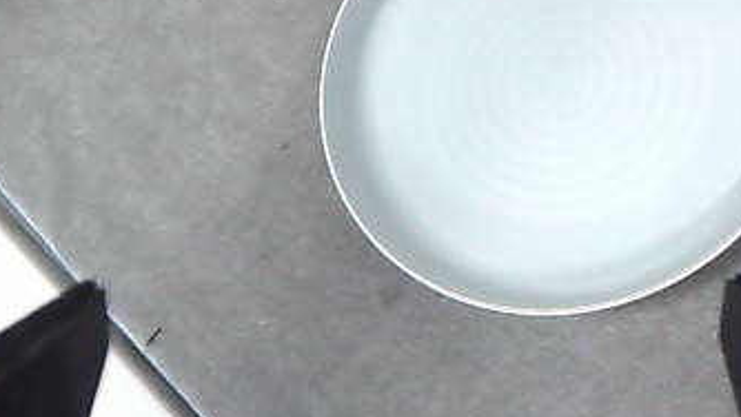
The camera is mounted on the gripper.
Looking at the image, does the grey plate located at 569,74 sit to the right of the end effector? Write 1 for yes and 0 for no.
1
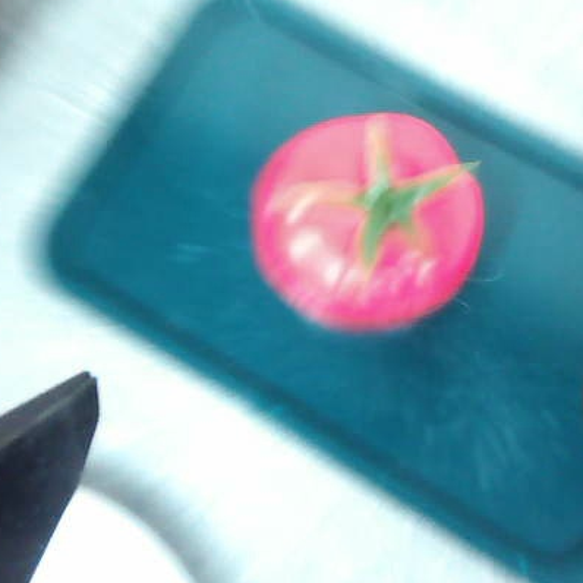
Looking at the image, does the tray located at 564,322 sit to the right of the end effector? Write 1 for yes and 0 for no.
1
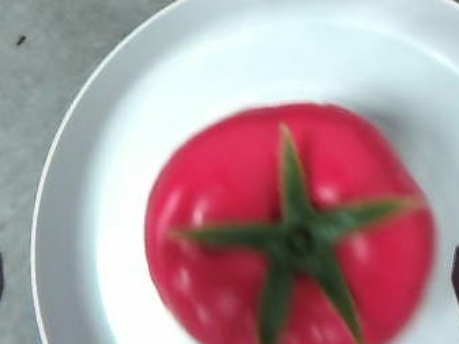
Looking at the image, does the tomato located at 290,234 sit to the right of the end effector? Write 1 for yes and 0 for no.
1
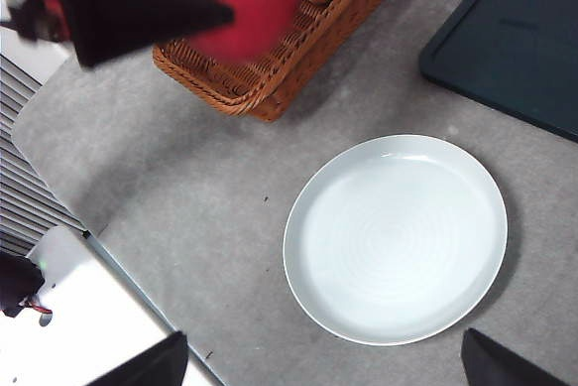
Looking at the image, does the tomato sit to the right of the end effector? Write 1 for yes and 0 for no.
0
